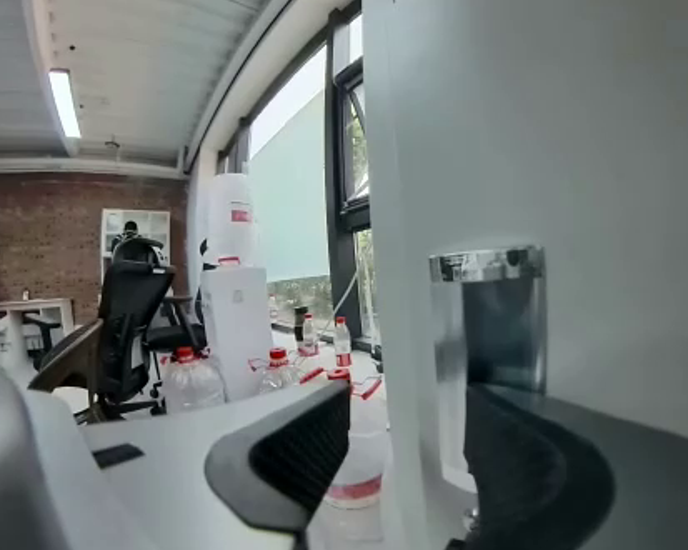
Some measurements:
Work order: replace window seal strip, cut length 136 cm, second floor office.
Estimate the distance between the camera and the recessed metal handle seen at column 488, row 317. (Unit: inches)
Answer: around 3 inches
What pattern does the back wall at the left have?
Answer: It has a brick pattern in reddish-brown tones.
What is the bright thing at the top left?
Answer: It is a long ceiling light.
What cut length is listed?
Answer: 136 cm
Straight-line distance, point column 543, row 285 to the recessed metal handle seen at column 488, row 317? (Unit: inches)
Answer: around 1 inch
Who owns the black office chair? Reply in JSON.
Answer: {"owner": null, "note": "can't tell from the photo"}
